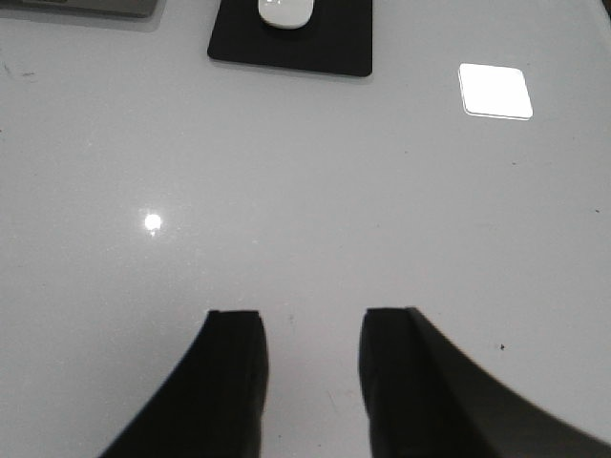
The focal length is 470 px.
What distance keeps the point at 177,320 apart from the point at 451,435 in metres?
0.275

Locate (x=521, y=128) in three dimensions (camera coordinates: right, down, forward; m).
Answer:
(0.206, -0.085, 0.446)

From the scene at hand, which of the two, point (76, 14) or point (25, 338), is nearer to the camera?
point (25, 338)

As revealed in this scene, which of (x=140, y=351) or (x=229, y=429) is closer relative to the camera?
(x=229, y=429)

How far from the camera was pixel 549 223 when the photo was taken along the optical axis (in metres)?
0.391

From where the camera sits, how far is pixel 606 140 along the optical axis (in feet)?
1.465

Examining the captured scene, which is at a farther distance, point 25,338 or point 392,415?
point 25,338

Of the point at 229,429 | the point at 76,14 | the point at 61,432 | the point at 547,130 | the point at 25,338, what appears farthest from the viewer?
the point at 76,14

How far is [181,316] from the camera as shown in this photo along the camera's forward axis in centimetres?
32.7

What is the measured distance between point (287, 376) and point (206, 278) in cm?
9.1

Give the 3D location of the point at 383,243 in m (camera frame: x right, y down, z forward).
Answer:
(0.063, 0.020, 0.369)

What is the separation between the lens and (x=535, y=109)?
461mm

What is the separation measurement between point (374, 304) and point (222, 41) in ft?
0.996

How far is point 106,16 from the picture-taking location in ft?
1.575

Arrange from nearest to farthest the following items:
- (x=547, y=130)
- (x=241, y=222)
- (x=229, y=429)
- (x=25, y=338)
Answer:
(x=229, y=429) → (x=25, y=338) → (x=241, y=222) → (x=547, y=130)

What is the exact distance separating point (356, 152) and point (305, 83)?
0.093 metres

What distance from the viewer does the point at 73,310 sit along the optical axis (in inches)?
12.70

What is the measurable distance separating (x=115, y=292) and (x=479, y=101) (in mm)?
369

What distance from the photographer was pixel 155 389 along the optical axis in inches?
11.84

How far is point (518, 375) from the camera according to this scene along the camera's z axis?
324 mm

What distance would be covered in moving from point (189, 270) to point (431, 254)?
0.185m

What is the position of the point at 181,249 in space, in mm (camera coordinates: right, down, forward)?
(-91, 24, 353)

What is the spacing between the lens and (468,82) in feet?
1.553
